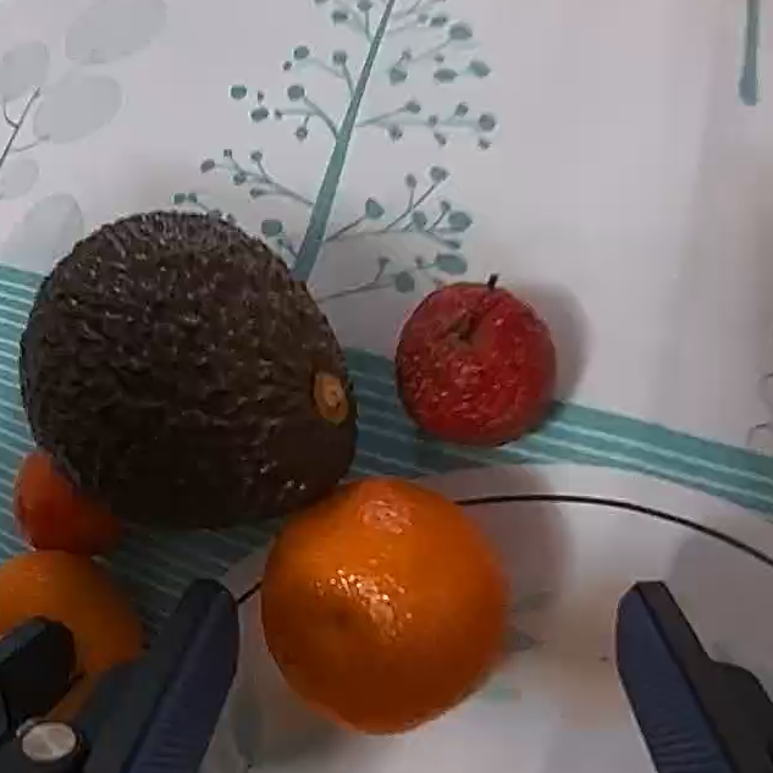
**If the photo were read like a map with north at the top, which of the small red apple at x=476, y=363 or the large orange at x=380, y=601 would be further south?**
The large orange.

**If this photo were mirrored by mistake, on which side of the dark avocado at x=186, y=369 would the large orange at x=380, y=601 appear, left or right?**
Left.

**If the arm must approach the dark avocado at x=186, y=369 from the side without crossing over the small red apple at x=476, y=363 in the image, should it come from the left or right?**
Left.

